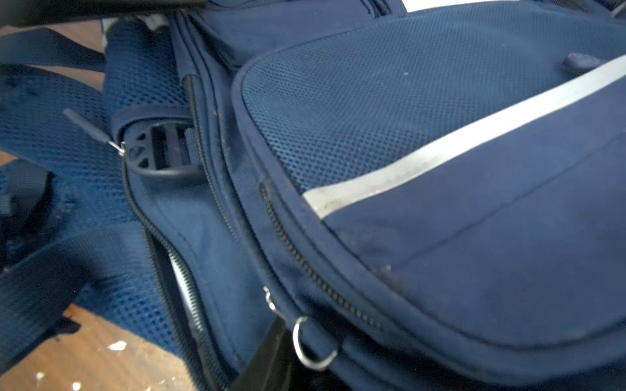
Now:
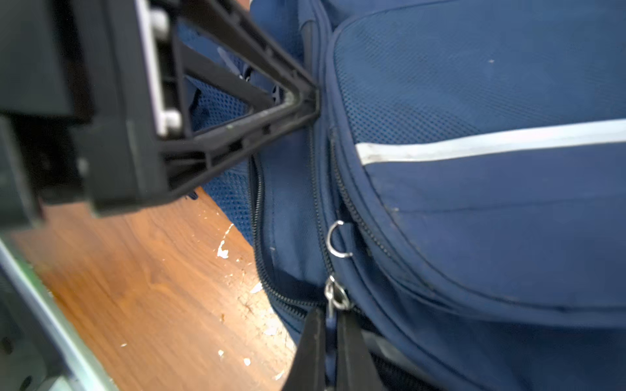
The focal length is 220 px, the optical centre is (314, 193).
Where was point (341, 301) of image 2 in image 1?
moved
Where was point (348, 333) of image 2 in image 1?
moved
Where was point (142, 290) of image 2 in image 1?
out of view
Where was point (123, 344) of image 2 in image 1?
out of view
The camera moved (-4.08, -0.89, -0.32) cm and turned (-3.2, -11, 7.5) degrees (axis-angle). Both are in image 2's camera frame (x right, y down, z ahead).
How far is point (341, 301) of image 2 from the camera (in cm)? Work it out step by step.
Same point in image 1: it moved, so can't triangulate
Depth by eye ≈ 9.2 cm
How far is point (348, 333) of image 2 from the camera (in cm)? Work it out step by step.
Same point in image 1: it moved, so can't triangulate
Depth by eye ≈ 7.5 cm
